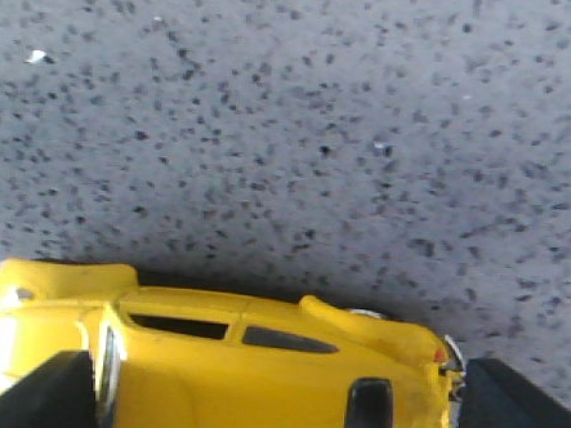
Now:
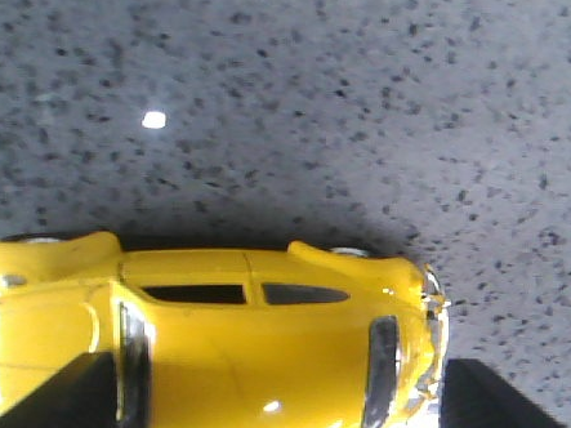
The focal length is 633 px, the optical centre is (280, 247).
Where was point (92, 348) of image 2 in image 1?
moved
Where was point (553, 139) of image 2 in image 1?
out of view
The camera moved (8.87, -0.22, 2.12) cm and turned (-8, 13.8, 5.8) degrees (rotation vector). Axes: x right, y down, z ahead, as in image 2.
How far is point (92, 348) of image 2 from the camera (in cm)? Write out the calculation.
Match in image 1: it moved, so can't triangulate
Depth ≈ 11.4 cm
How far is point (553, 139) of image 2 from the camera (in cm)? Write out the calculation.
Match in image 1: out of view, so can't triangulate
Depth ≈ 15.9 cm
